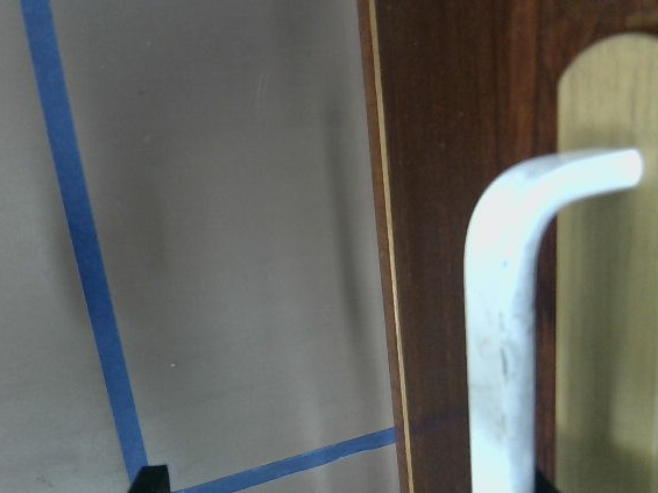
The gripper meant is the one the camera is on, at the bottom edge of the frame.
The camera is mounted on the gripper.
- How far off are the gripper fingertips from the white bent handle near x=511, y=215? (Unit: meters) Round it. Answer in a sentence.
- The white bent handle near x=511, y=215 sits 0.09 meters from the gripper's fingertips.
